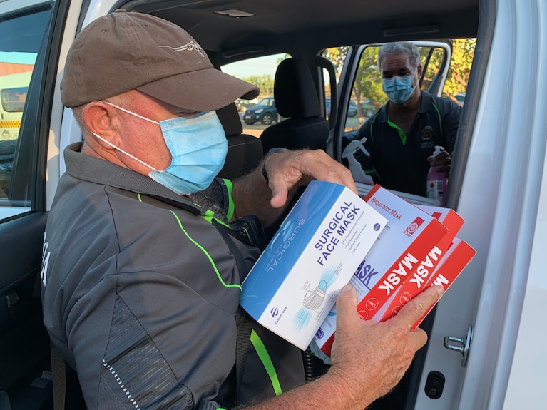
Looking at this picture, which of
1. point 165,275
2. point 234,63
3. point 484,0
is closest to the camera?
point 165,275

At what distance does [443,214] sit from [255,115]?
16.4 feet

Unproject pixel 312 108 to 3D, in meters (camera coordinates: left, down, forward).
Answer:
(-0.31, -0.76, 3.48)

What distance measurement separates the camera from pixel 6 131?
1.58 meters

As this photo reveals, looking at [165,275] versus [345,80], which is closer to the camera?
[165,275]

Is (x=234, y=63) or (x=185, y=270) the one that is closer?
(x=185, y=270)

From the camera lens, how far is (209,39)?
10.2ft

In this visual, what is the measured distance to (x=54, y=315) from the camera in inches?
42.2

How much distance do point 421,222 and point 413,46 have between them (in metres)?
2.40

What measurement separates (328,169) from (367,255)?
1.26ft

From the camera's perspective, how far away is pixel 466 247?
39.3 inches

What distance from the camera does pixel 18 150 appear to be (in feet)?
5.34

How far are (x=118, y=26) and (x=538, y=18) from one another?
106cm

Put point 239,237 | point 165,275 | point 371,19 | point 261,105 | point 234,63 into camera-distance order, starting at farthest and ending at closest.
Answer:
point 261,105
point 234,63
point 371,19
point 239,237
point 165,275

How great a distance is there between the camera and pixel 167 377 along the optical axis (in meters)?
0.93

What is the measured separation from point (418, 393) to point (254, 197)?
3.14 feet

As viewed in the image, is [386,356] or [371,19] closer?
[386,356]

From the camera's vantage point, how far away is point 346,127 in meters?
4.11

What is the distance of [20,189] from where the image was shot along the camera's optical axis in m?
1.63

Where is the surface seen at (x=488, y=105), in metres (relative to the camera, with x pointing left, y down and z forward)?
(-0.54, -0.25, 1.09)

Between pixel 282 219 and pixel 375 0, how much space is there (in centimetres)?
133

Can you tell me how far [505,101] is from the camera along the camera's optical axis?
1.07 meters

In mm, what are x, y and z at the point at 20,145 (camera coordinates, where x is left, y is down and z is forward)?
(917, -215, 1627)
